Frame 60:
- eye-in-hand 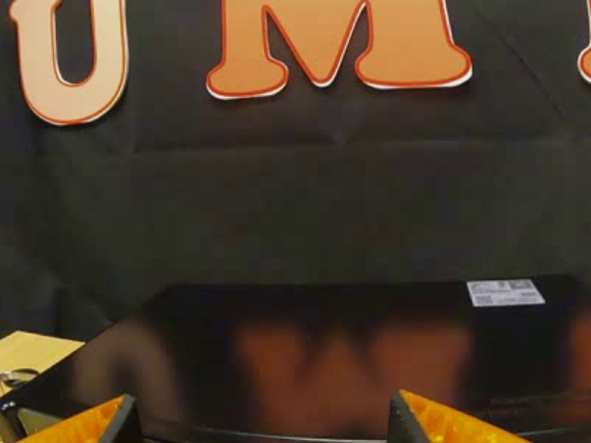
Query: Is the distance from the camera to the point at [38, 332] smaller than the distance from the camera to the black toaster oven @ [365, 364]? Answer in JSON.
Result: {"answer": false}
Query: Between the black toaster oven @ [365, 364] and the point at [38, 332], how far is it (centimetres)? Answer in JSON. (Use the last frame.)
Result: {"answer_cm": 78.0}
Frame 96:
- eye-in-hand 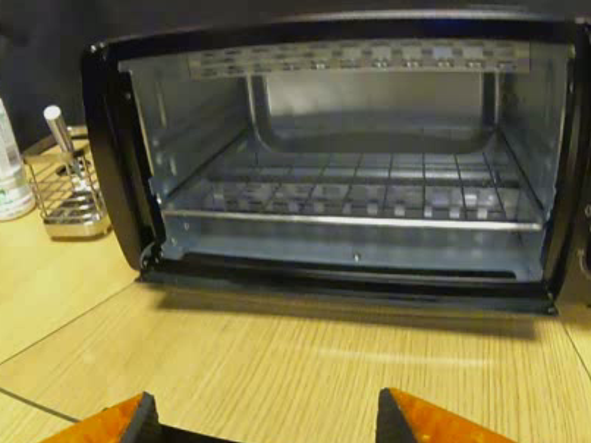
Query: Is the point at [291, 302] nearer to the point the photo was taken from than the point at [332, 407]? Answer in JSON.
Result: {"answer": false}
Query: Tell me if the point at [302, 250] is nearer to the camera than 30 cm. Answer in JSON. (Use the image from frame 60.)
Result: {"answer": false}
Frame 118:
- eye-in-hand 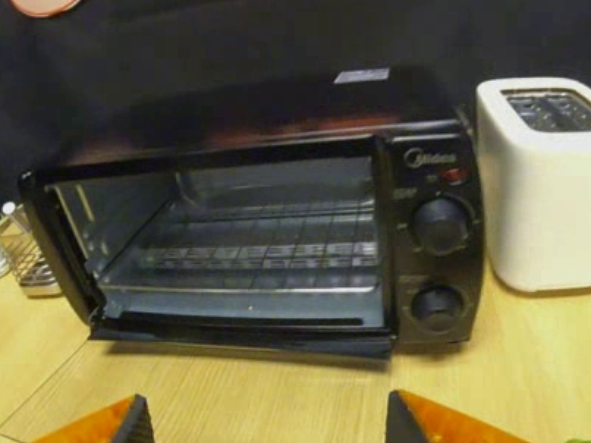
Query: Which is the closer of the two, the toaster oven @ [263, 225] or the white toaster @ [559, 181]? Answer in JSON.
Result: {"answer": "white toaster"}
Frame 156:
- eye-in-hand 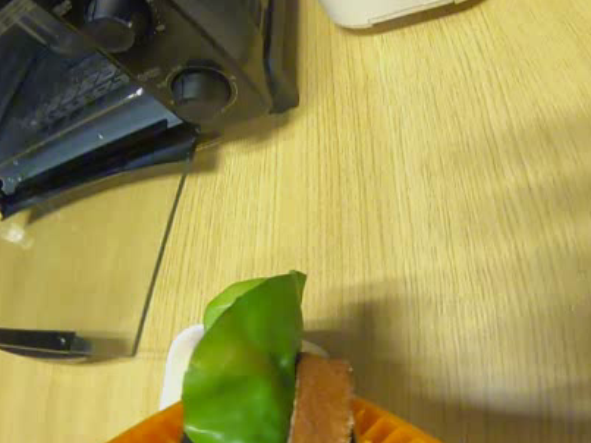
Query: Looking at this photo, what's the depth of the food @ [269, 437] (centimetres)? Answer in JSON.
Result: {"answer_cm": 10.5}
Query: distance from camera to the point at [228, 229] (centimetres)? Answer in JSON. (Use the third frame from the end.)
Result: {"answer_cm": 33.4}
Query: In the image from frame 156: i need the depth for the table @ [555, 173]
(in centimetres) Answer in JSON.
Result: {"answer_cm": 22.1}
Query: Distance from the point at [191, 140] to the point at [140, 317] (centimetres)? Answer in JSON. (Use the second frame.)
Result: {"answer_cm": 14.6}
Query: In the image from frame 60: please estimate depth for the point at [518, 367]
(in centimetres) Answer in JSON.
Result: {"answer_cm": 18.8}
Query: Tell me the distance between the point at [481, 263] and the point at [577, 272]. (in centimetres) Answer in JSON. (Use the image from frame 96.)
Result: {"answer_cm": 6.1}
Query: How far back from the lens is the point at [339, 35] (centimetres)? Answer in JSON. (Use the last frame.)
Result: {"answer_cm": 31.9}
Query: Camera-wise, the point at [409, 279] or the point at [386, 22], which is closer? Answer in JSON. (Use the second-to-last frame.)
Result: {"answer": "point at [409, 279]"}
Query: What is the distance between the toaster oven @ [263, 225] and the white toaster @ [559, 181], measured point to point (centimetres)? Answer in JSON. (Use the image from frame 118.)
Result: {"answer_cm": 29.6}
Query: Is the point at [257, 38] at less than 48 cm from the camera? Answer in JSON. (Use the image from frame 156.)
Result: {"answer": true}
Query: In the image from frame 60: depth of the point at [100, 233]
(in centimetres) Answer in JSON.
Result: {"answer_cm": 70.6}
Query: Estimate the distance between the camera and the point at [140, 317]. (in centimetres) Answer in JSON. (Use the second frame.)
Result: {"answer_cm": 30.6}
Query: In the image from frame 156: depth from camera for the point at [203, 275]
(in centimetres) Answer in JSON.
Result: {"answer_cm": 30.5}
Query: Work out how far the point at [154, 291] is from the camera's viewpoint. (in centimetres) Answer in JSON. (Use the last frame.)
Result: {"answer_cm": 32.1}
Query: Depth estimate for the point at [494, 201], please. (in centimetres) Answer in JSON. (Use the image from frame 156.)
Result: {"answer_cm": 23.4}
